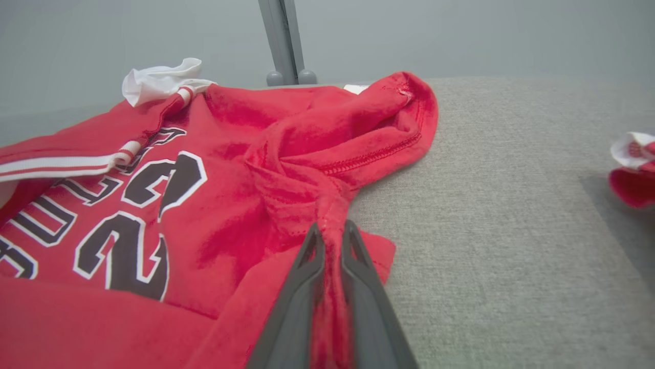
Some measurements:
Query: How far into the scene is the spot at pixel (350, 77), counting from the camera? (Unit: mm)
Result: Around 545 millimeters.
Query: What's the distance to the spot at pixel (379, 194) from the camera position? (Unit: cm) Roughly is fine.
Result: The spot at pixel (379, 194) sits about 15 centimeters away.
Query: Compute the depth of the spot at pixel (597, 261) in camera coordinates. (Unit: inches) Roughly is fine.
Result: I'd estimate 5 inches.
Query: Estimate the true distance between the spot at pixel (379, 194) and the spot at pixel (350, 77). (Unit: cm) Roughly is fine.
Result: About 48 centimeters, straight-line.
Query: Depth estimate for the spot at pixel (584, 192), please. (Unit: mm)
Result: Depth: 143 millimeters.
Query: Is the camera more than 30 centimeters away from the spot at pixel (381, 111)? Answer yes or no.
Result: No
